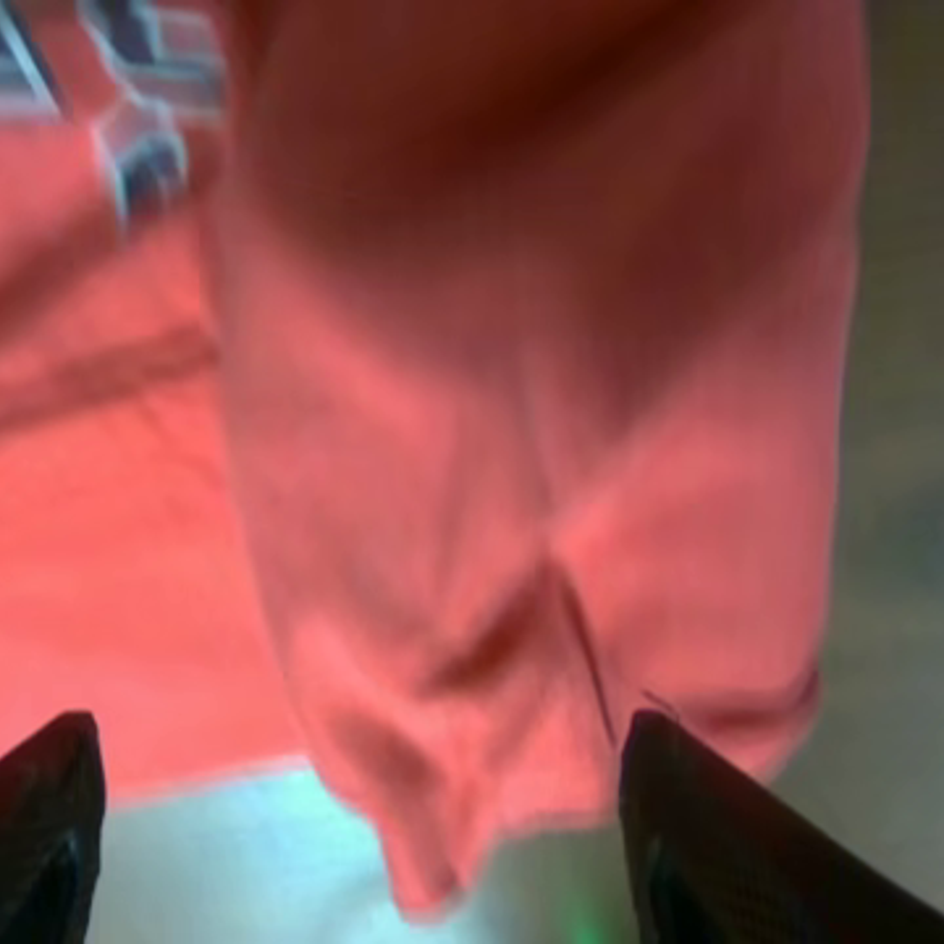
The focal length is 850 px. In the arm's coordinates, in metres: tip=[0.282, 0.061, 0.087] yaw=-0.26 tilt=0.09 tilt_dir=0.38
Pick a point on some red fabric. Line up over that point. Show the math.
Red fabric: pixel (166, 494)
Where the gripper would land: (328, 471)
Offset right in the picture ≈ -0.034 m
Offset up in the picture ≈ -0.004 m
Picture right, in the arm's axes = (cos(yaw), sin(yaw)) = (cos(-0.26), sin(-0.26)) = (0.966, -0.257)
Picture up, in the arm's axes = (-sin(yaw), cos(yaw)) = (0.257, 0.966)
Move = offset right × picture right + offset up × picture up = -0.034 × (0.966, -0.257) + (-0.004) × (0.257, 0.966) = (-0.034, 0.005) m
Target = tip + move = (0.282, 0.061) + (-0.034, 0.005) = (0.248, 0.066) m
Distance to move = √((-0.034)² + 0.005²) = 0.034 m
Lined up before moving (within 0.02 m)? 0.034 ≥ 0.02, so no
